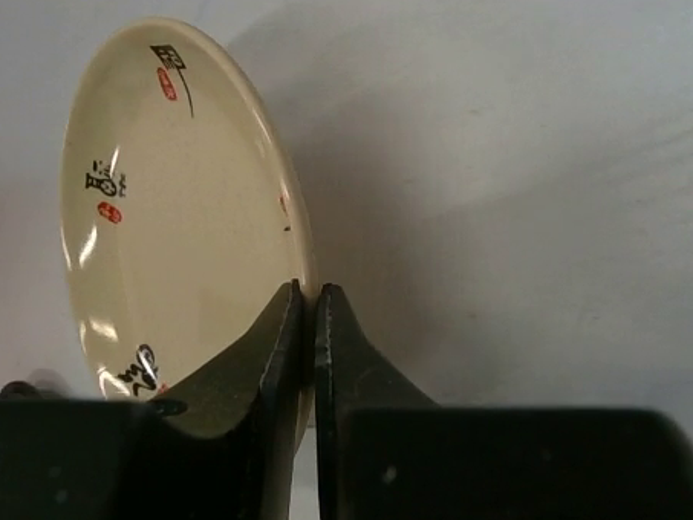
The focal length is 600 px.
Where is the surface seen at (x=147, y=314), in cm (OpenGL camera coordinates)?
(-7.3, -2.0, -22.1)

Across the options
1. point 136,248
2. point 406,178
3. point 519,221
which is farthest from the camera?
point 136,248

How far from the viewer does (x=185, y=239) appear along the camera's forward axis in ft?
0.649

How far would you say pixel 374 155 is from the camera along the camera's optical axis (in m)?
0.188

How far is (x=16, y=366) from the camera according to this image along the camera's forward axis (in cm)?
41.4

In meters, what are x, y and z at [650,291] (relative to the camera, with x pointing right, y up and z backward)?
(0.067, -0.007, -0.133)

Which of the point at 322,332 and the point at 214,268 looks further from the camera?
the point at 214,268

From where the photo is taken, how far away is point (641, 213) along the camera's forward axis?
13.4cm

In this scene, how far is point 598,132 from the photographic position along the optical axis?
141mm

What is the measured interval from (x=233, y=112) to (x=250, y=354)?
0.293 feet

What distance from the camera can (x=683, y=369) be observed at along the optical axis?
13.0 cm

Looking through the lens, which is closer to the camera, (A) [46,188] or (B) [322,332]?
(B) [322,332]

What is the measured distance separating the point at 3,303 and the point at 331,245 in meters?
0.328

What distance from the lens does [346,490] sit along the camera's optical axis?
31mm

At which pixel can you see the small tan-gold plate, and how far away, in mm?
(178,224), 199 mm

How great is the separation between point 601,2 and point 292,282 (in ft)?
0.322

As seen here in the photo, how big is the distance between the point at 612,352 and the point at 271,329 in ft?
0.269

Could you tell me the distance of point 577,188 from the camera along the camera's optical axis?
0.475 ft
